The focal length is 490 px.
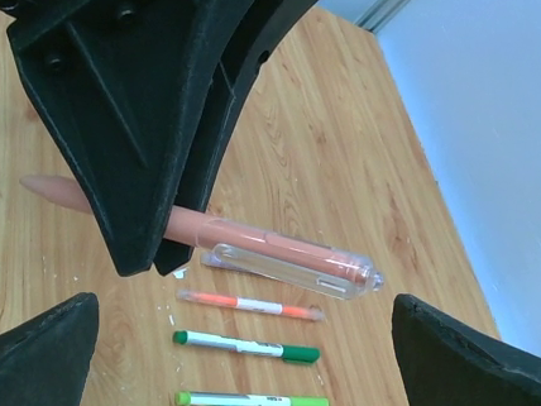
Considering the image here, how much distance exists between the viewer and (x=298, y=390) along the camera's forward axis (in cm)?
41.3

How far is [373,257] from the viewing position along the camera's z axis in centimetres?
57.8

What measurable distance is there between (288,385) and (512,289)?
42.9 cm

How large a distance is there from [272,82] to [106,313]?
38.5 centimetres

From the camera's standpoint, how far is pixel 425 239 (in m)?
0.67

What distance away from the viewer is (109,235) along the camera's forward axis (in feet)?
0.52

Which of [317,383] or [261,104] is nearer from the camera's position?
[317,383]

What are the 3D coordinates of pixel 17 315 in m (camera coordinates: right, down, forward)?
(-0.164, 0.072, 0.305)

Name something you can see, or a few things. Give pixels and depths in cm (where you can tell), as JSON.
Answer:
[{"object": "clear plastic cap", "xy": [290, 270]}, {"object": "dark green pen", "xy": [245, 345], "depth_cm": 39.1}, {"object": "orange pen", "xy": [252, 305], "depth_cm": 41.8}, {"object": "light green pen", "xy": [252, 402], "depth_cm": 36.8}]

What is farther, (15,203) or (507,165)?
(507,165)

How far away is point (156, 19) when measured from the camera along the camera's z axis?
15.0 cm

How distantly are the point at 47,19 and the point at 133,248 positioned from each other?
74mm

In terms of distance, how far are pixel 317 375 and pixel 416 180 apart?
1.303 feet

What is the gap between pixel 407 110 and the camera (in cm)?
87.0

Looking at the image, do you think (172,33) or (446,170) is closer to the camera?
(172,33)

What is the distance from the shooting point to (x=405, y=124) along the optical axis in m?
0.81

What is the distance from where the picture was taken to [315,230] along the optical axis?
21.08 inches

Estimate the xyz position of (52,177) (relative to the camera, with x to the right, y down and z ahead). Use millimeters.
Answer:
(-81, -9, 179)
